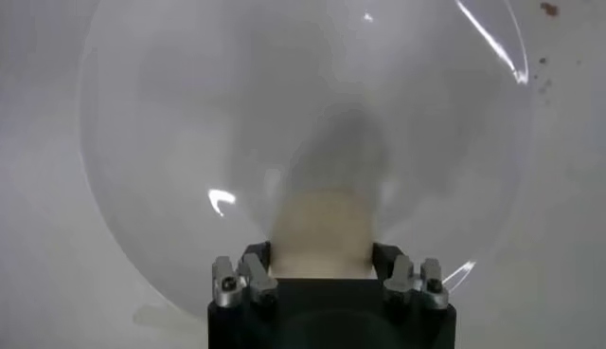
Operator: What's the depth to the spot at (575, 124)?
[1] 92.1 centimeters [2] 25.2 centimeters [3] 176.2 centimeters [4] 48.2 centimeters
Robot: 2
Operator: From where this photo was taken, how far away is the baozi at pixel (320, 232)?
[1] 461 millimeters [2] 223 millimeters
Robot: 2
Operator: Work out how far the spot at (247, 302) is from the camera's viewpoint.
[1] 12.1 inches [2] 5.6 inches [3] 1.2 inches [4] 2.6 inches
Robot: 2
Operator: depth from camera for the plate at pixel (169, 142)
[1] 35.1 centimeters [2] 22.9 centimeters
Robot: 2
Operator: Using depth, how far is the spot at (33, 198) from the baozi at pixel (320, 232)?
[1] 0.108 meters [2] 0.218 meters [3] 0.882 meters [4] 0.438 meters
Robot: 2
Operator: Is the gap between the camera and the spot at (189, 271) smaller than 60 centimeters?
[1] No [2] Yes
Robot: 2
